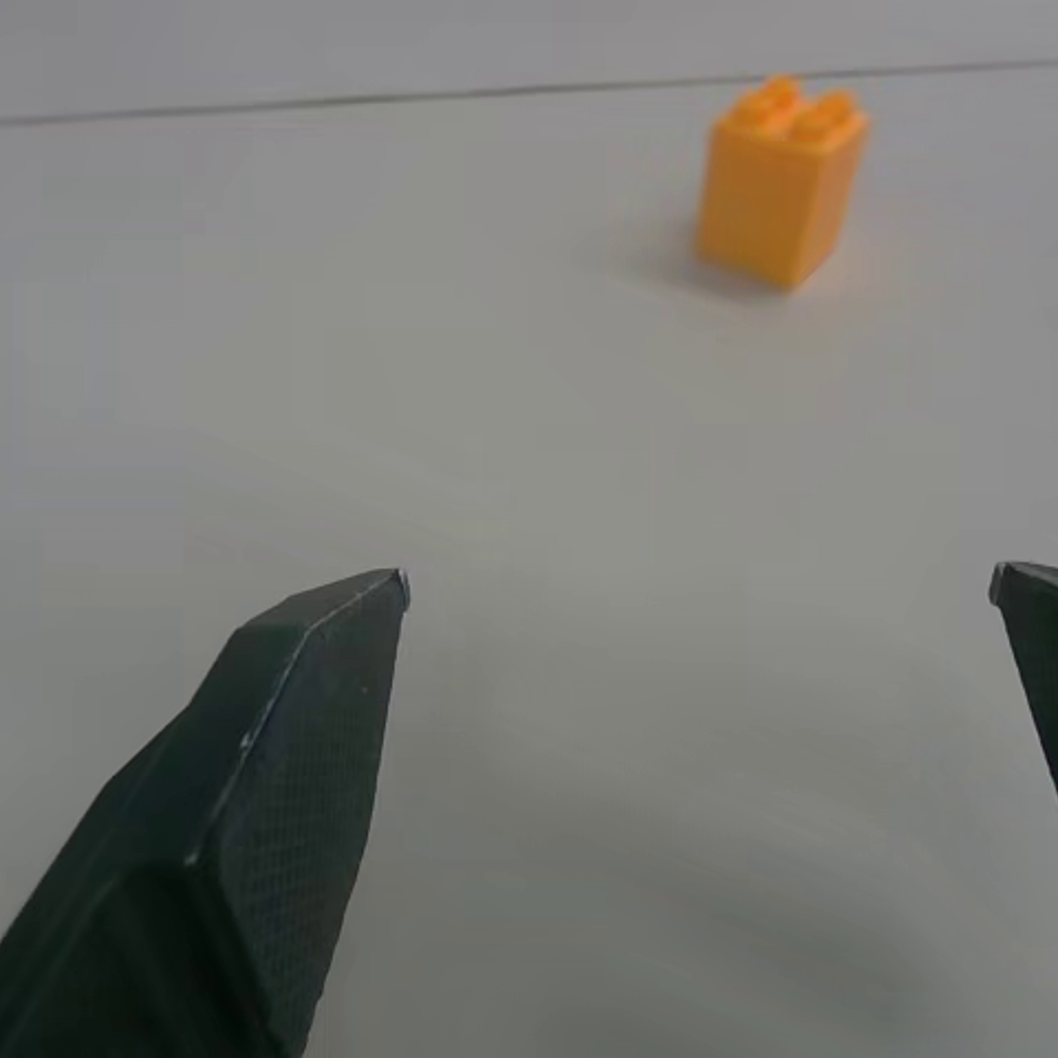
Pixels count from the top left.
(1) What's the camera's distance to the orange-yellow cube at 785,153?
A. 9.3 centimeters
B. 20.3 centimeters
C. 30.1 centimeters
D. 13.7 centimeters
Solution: B. 20.3 centimeters
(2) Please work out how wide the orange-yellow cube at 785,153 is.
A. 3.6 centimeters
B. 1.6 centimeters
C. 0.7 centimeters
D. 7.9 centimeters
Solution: A. 3.6 centimeters
